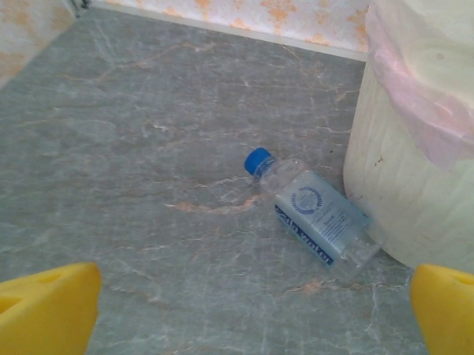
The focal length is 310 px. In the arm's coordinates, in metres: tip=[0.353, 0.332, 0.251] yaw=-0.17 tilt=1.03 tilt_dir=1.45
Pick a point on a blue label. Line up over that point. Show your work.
Blue label: pixel (286, 220)
Going straight down, the gripper lands at: (276, 334)
Error right in the image ≈ 0.014 m
Error up in the image ≈ 0.097 m
Image right, in the arm's axes = (cos(yaw), sin(yaw)) = (cos(-0.17), sin(-0.17)) = (0.986, -0.169)
Image up, in the arm's axes = (-sin(yaw), cos(yaw)) = (0.169, 0.986)
Move = error right × image right + error up × image up = 0.014 × (0.986, -0.169) + 0.097 × (0.169, 0.986) = (0.030, 0.093) m
Goal = tip + move = (0.353, 0.332) + (0.030, 0.093) = (0.383, 0.425) m
Length of the move = √(0.030² + 0.093²) = 0.098 m
Lined up before moving (within 0.02 m)? 0.098 ≥ 0.02, so no
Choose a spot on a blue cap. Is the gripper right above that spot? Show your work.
Blue cap: pixel (256, 158)
Going straight down, the gripper lands at: (276, 334)
Error right in the image ≈ -0.014 m
Error up in the image ≈ 0.167 m
Image right, in the arm's axes = (cos(yaw), sin(yaw)) = (cos(-0.17), sin(-0.17)) = (0.986, -0.169)
Image up, in the arm's axes = (-sin(yaw), cos(yaw)) = (0.169, 0.986)
Move = error right × image right + error up × image up = -0.014 × (0.986, -0.169) + 0.167 × (0.169, 0.986) = (0.014, 0.167) m
Goal = tip + move = (0.353, 0.332) + (0.014, 0.167) = (0.367, 0.499) m
Length of the move = √(0.014² + 0.167²) = 0.168 m
Lined up (within 0.02 m)? 0.168 ≥ 0.02, so no
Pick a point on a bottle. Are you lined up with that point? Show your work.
Bottle: pixel (325, 221)
Going straight down, the gripper lands at: (276, 334)
Error right in the image ≈ 0.049 m
Error up in the image ≈ 0.087 m
Image right, in the arm's axes = (cos(yaw), sin(yaw)) = (cos(-0.17), sin(-0.17)) = (0.986, -0.169)
Image up, in the arm's axes = (-sin(yaw), cos(yaw)) = (0.169, 0.986)
Move = error right × image right + error up × image up = 0.049 × (0.986, -0.169) + 0.087 × (0.169, 0.986) = (0.063, 0.078) m
Goal = tip + move = (0.353, 0.332) + (0.063, 0.078) = (0.416, 0.410) m
Length of the move = √(0.063² + 0.078²) = 0.100 m
Lined up (within 0.02 m)? 0.100 ≥ 0.02, so no
